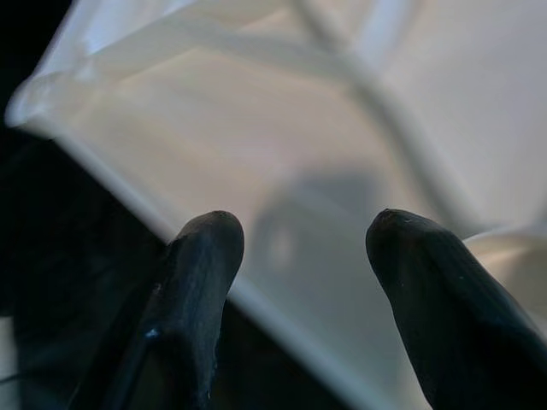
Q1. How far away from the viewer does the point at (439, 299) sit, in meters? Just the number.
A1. 0.064

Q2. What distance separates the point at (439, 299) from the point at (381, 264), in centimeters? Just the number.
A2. 2.8

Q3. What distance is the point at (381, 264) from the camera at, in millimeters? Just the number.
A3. 92

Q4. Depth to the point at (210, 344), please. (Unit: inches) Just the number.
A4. 2.8

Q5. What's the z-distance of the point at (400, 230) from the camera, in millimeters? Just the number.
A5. 84

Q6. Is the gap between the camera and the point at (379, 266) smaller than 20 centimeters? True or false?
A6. true

